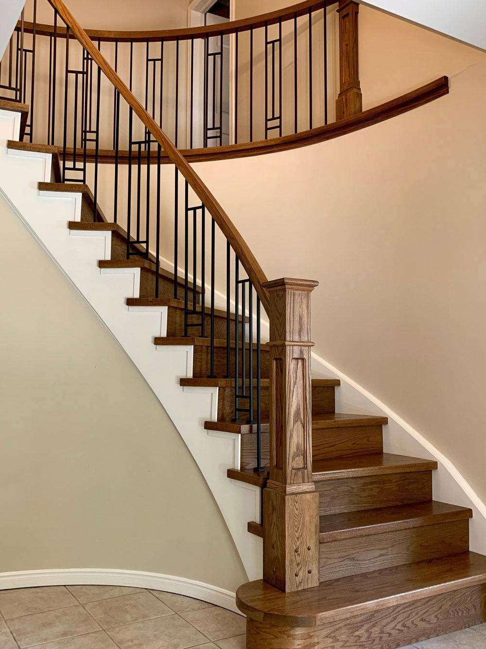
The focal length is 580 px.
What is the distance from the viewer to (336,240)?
354 cm

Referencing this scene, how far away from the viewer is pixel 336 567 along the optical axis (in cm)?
229

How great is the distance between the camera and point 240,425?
2.51 m

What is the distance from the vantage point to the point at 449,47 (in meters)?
3.13

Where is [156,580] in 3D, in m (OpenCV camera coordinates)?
(-0.43, 1.28, 2.88)

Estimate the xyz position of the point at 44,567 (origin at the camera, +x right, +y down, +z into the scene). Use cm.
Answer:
(-101, 124, 295)

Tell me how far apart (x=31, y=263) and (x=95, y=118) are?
2.46 m

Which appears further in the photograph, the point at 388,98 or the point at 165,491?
the point at 388,98

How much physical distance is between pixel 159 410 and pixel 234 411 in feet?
1.59

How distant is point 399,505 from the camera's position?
2711mm

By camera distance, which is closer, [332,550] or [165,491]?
[332,550]

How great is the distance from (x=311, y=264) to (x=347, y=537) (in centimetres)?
184

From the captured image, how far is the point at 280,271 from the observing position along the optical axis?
382 centimetres

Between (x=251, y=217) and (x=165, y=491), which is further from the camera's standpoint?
(x=251, y=217)

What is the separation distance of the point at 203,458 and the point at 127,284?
98 cm

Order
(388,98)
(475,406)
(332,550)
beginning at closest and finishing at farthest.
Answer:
(332,550) < (475,406) < (388,98)

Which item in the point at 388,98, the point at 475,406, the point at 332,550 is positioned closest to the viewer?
the point at 332,550

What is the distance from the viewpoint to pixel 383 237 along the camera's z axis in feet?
10.7

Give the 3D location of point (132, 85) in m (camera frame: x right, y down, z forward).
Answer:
(-0.98, -2.12, 5.12)

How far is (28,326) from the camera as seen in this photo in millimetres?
2977

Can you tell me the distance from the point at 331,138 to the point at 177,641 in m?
2.88

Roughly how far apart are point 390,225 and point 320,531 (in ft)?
5.75

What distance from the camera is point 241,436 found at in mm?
2541
